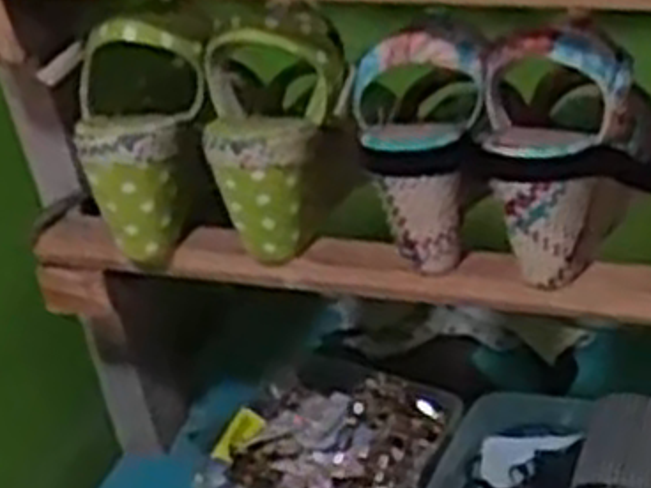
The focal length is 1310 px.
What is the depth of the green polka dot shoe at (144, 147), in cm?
78.0
